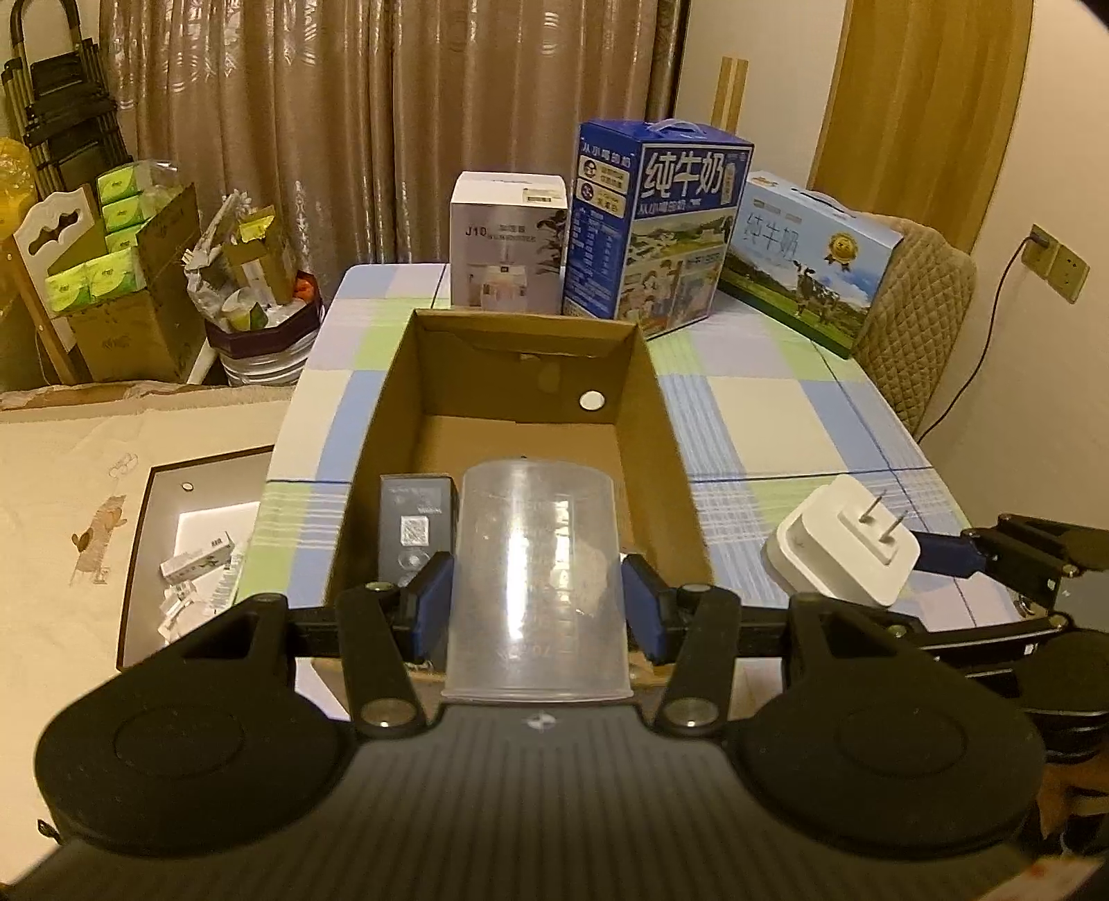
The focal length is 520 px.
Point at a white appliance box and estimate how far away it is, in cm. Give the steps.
Pixel: (507, 240)
Opposite edges: (449, 239), (565, 245)
Span in the image = √((565 − 449)² + (245 − 239)²) = 116 px
Physical span ≈ 13.5 cm
Distance from the camera = focal length × physical span ÷ span in the image = 520 × 13.5 ÷ 116 = 60.5 cm
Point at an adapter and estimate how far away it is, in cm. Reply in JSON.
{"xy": [843, 548], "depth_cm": 17.3}
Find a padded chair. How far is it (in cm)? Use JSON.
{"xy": [915, 312], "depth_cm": 84.6}
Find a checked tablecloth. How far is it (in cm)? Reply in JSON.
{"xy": [798, 430], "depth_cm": 57.9}
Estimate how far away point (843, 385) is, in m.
0.660
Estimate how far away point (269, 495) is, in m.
0.445
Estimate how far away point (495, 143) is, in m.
1.410
